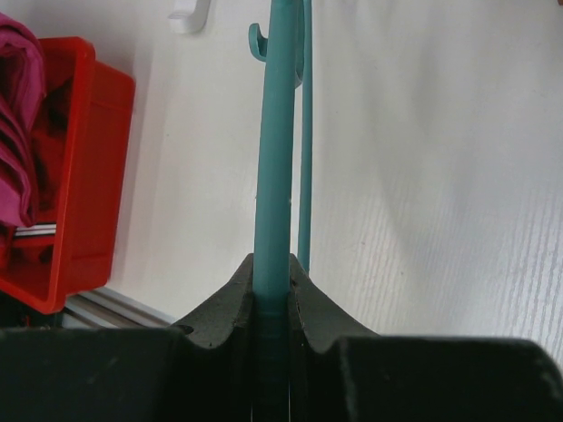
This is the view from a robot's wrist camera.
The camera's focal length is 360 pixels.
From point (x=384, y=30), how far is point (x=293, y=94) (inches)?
That's roughly 8.9 inches.
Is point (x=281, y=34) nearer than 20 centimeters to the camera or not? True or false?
True.
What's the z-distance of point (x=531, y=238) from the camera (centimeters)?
24.4 centimeters or so.
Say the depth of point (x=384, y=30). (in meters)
Point (x=384, y=30) sits about 0.291 meters away.
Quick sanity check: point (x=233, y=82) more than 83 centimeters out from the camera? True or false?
False.
